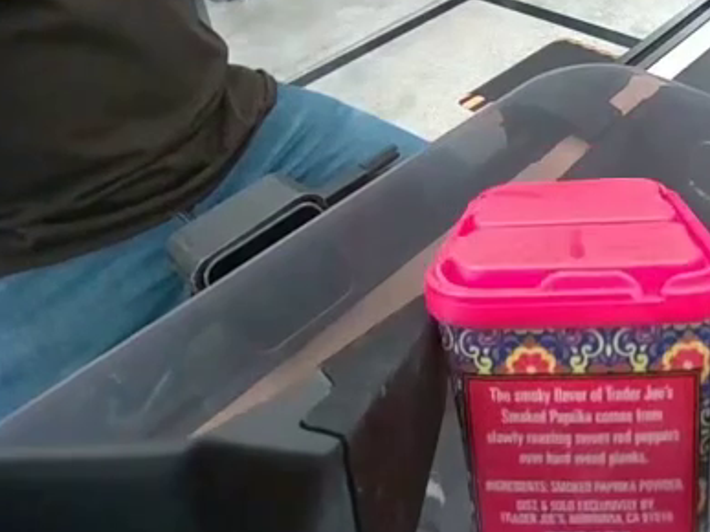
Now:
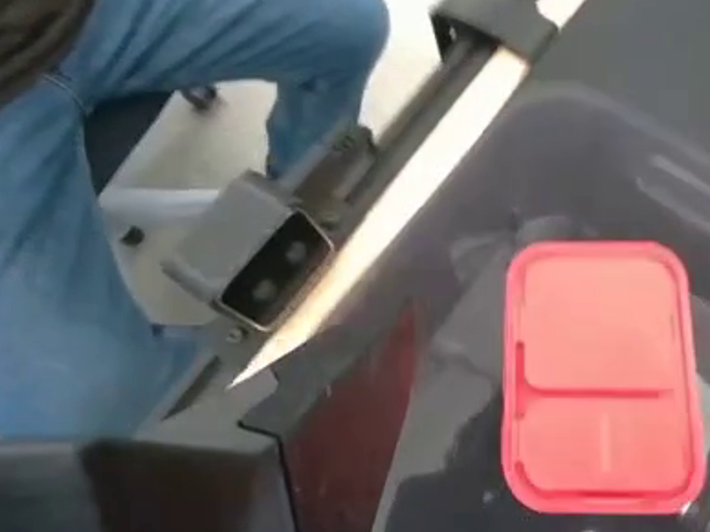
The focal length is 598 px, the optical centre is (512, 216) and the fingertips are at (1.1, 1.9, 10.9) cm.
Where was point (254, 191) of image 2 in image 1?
[274, 183]
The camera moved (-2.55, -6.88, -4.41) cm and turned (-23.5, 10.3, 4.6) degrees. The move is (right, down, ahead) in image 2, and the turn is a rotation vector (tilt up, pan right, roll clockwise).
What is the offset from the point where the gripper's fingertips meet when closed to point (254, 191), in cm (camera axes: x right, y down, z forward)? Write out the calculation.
Match in image 1: (274, 183)
Lens distortion: small
Without the rotation = (274, 183) rotated by (23.5, -10.3, -4.6) degrees = (85, -73)
Disparity in y = -73 - 191 = -264 px
Pixels from centre = -73 - 216 = -289 px
Depth = (focal length * move down - pixels from centre * move ahead) / disparity = (598 * (-6.88) - (-289) * (-4.41)) / (-264) = (-4114.24 - 1274.49) / (-264) = -5388.73 / (-264) = 20.4 cm
Right of the camera = (x - centre x) * depth / focal length = (254 - 512) * 20.4 / 598 = -8.8 cm
Down from the camera = (y - centre y) * depth / focal length = (191 - 216) * 20.4 / 598 = -0.9 cm
From the fingertips = (right, down, depth) - fingertips = (-8.8, -0.9, 20.4) - (1.1, 1.9, 10.9) = (-9.9, -2.8, 9.5) cm
Between the fingers? no
